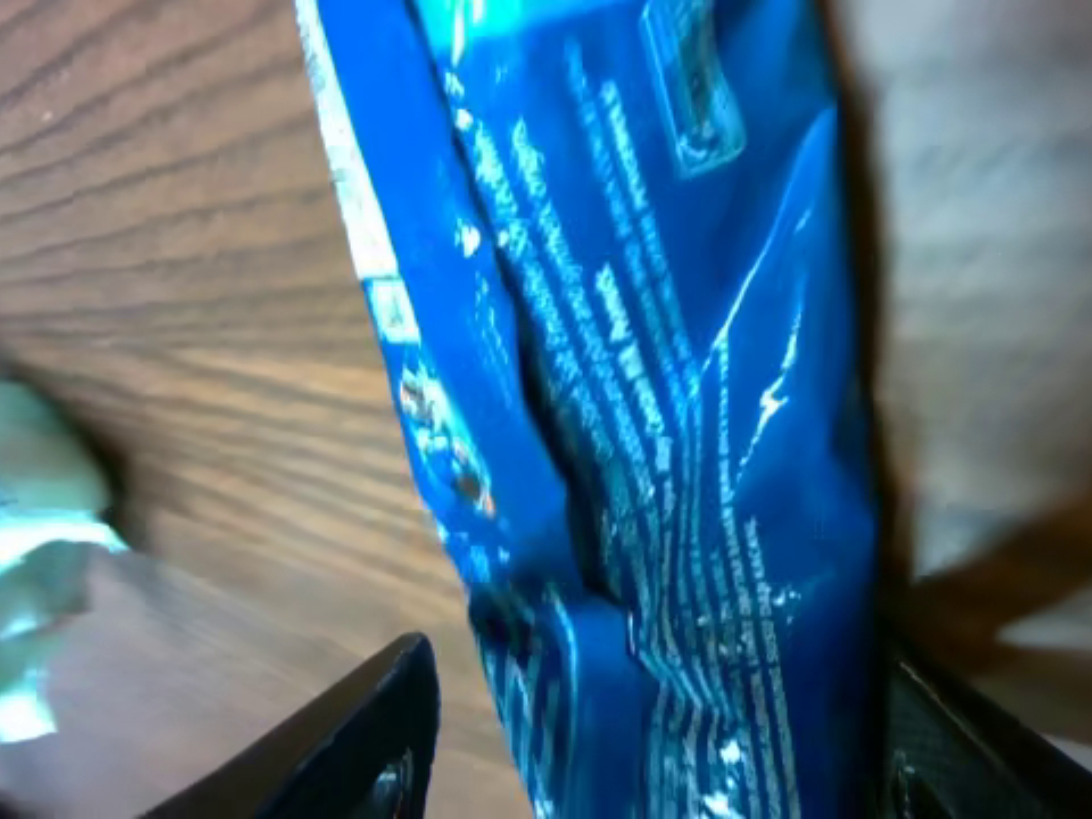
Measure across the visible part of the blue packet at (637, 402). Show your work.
Physical span ≈ 5.0 cm
Endpoints: (403, 424), (856, 382)
Span in pixels = √((856 − 403)² + (424 − 382)²) = 455 px
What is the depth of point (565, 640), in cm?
8.2
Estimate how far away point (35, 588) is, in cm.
18.8
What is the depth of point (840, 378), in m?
0.073
